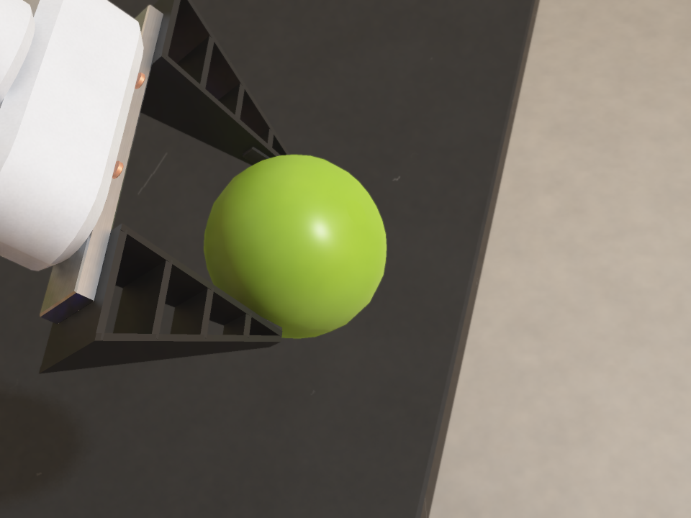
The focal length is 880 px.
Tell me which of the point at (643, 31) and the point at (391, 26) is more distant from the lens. point at (643, 31)
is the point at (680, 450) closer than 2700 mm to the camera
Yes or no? yes
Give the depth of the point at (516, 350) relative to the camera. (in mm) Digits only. 1302
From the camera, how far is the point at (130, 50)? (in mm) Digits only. 252
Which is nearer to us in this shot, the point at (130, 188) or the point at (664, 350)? point at (130, 188)
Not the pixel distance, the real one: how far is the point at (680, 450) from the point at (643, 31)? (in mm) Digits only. 1076
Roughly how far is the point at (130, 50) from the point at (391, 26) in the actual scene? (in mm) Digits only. 513
